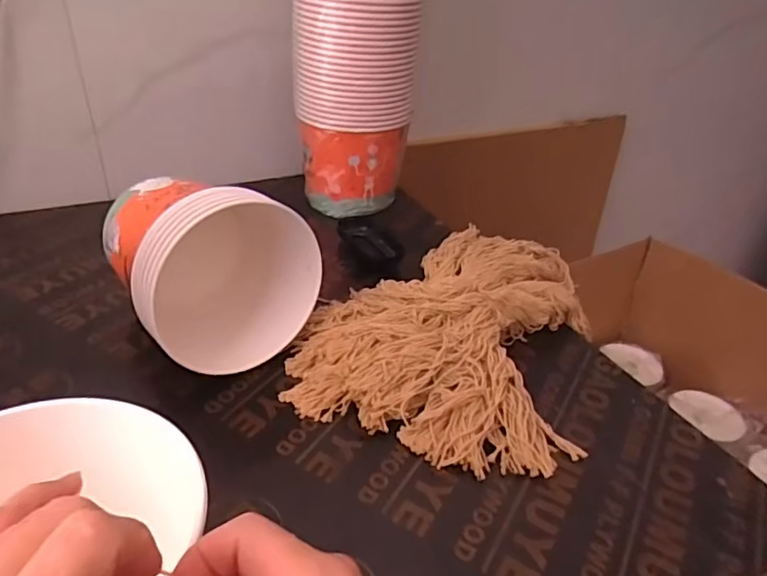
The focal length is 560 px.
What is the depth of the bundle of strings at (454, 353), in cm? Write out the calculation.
Endpoints: (300, 335), (590, 335)
Real size ~ 30.1 cm
Size in pixels = 590 - 300 = 290 px
Distance from the camera = focal length * real size / size in pixels = 560 * 30.1 / 290 = 58.1 cm
